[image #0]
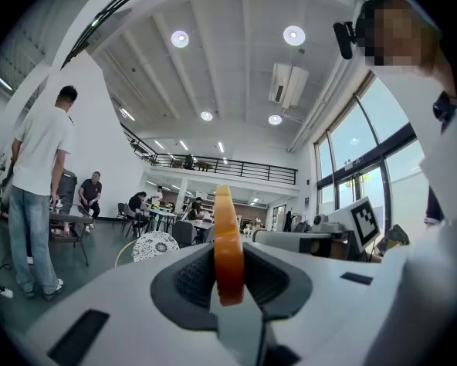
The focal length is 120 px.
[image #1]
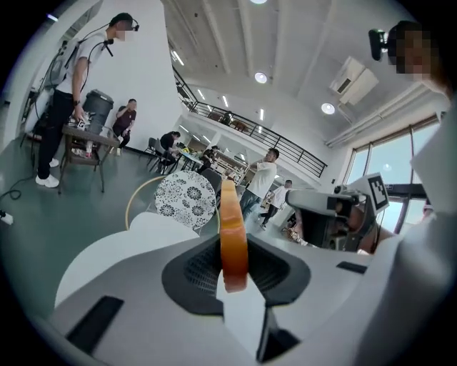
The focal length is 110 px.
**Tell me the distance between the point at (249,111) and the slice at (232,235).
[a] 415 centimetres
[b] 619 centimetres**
b

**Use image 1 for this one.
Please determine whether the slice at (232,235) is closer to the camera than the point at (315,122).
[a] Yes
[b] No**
a

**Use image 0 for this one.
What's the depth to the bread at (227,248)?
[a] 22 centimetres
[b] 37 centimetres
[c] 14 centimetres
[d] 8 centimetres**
d

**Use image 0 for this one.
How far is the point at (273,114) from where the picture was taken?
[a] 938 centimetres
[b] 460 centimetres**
b

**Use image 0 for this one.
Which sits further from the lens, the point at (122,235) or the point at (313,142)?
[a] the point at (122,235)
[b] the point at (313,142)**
b

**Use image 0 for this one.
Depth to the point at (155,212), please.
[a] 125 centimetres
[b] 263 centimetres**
b

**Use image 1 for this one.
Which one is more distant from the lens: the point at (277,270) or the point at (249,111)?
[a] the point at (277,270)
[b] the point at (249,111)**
b

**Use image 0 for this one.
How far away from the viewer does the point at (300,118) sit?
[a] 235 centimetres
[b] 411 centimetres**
b

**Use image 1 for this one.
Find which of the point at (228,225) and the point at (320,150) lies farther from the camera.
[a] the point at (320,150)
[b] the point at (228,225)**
a

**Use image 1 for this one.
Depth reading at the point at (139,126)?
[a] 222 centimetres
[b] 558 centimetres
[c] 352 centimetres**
a

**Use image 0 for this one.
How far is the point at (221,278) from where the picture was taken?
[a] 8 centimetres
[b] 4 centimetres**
a

